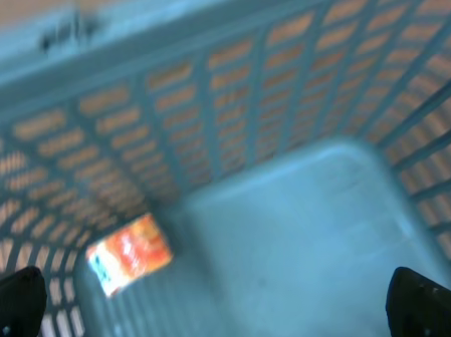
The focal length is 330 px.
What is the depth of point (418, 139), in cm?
29.7
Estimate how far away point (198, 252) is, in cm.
35.5
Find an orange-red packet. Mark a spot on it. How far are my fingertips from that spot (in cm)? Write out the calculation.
Where the fingertips would meet: at (207, 286), depth ≈ 9.5 cm
Orange-red packet: at (130, 255), depth ≈ 32.3 cm
Ahead = object depth − fingertip depth = 32.3 − 9.5 = 22.8 cm
Right of the fingertips ≈ -7.9 cm
Down from the fingertips ≈ 4.9 cm
Distance = √(ahead² + right² + down²) = √(22.8² + (-7.9)² + 4.9²) = 24.6 cm
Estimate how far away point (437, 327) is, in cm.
6.8
